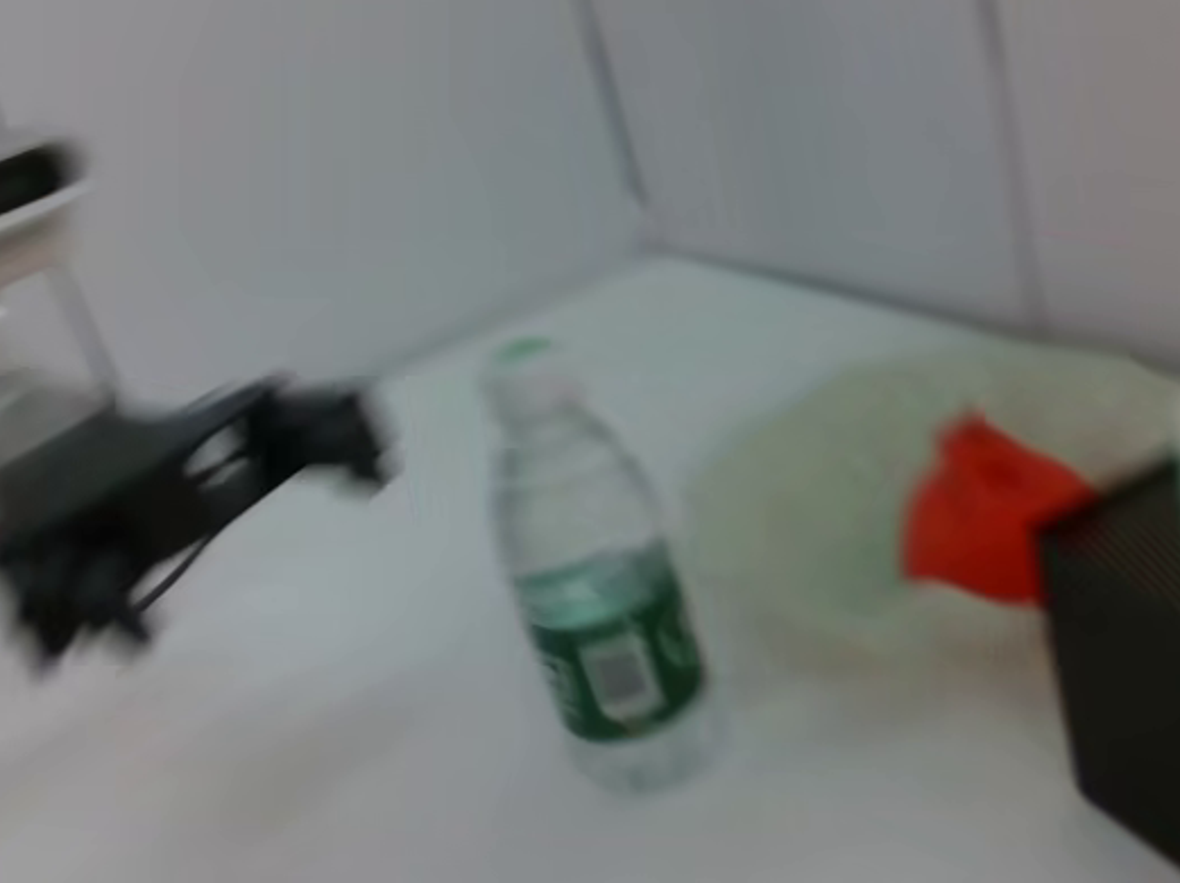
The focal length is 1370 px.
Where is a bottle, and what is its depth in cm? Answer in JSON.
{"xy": [576, 508], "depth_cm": 48.0}
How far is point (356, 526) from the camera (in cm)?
79.9
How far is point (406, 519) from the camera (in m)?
0.79
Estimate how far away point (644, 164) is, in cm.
106.1
